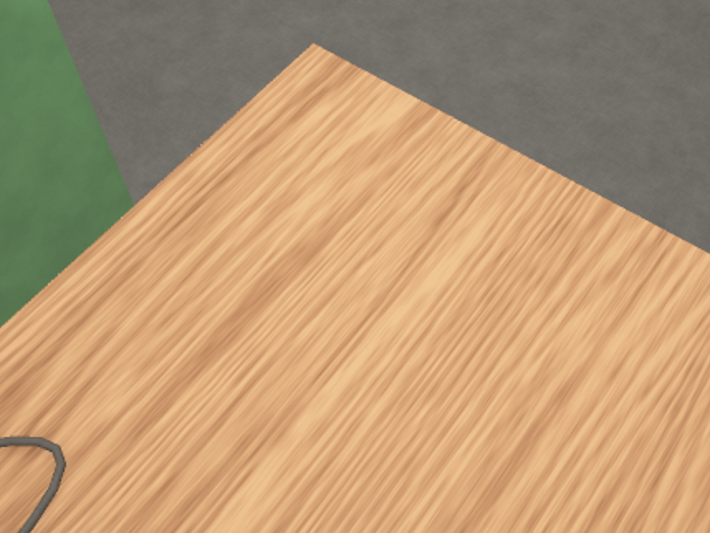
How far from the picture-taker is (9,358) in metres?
0.377

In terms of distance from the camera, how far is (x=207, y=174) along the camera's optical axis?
43.7 centimetres

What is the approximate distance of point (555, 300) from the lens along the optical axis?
393 millimetres

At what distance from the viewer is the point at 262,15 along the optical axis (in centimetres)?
151.6

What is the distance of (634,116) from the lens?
1.371 m

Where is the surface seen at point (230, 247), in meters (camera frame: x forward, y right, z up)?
(0.411, -0.067, 0.010)

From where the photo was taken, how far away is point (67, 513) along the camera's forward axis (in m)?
0.336

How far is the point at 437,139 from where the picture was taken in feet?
1.475

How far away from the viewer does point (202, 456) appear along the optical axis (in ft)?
1.148

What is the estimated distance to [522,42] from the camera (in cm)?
147.2

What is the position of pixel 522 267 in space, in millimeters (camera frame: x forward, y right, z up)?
(403, 87, -1)

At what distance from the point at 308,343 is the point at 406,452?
0.239 feet

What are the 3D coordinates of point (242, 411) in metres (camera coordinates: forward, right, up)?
(0.361, -0.053, -0.069)
